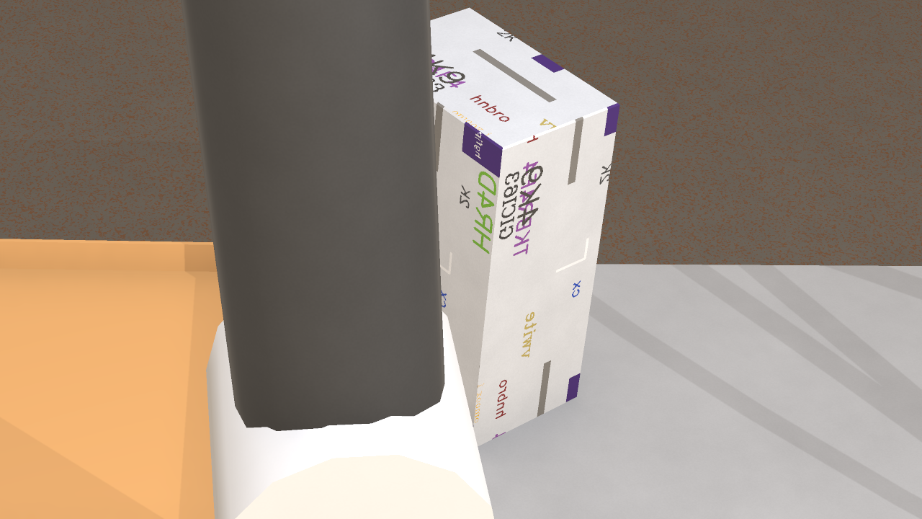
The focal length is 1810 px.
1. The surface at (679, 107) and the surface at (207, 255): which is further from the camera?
the surface at (679, 107)
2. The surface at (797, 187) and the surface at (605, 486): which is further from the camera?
the surface at (797, 187)
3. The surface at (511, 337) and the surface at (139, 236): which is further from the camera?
the surface at (139, 236)
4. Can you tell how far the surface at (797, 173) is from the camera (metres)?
2.63 metres
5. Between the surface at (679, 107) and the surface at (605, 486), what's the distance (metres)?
1.97 metres
